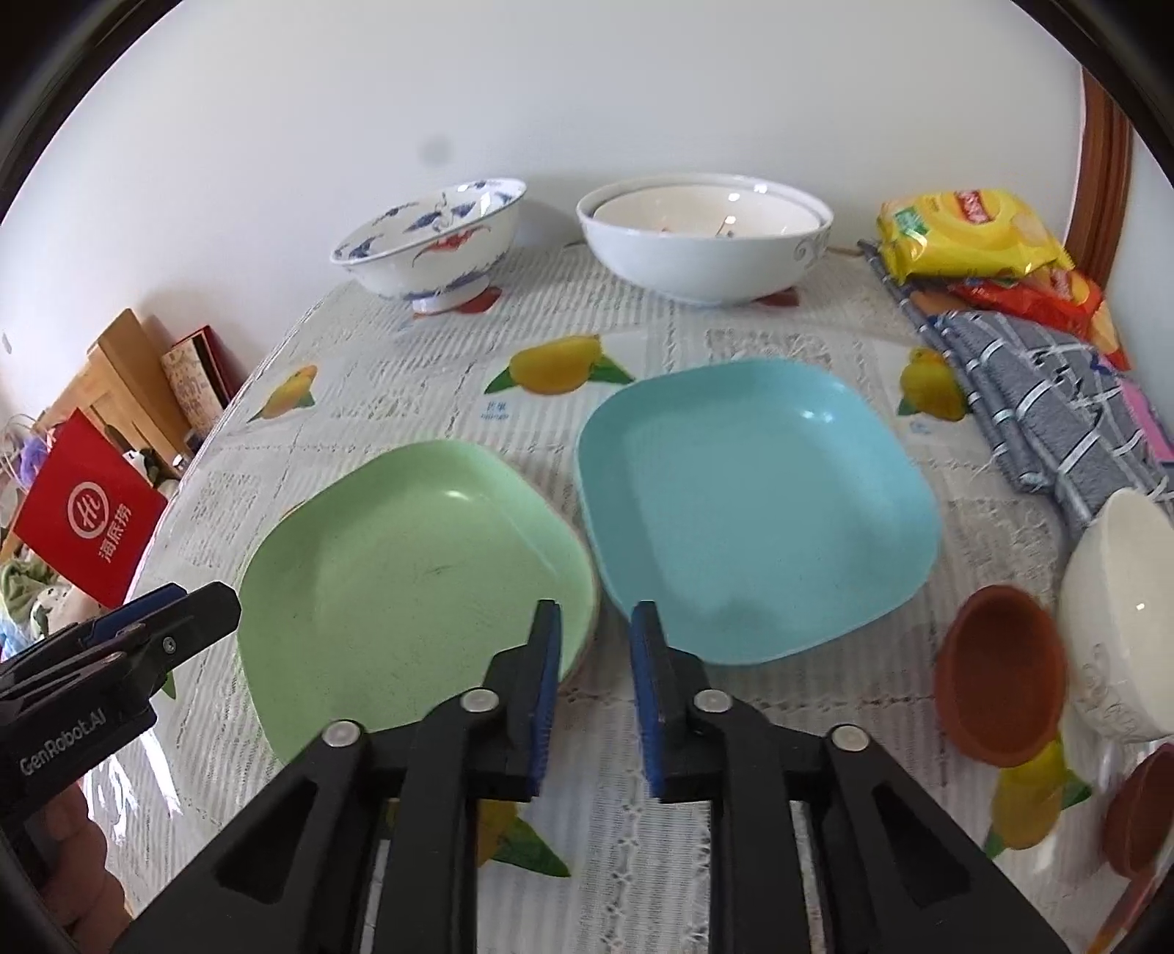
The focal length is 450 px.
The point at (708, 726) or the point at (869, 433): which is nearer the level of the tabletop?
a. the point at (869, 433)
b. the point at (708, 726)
a
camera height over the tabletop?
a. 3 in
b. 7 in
b
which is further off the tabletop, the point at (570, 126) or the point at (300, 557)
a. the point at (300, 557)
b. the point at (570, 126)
b
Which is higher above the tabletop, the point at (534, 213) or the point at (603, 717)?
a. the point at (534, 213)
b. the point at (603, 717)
a
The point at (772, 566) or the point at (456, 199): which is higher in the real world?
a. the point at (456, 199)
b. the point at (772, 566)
a
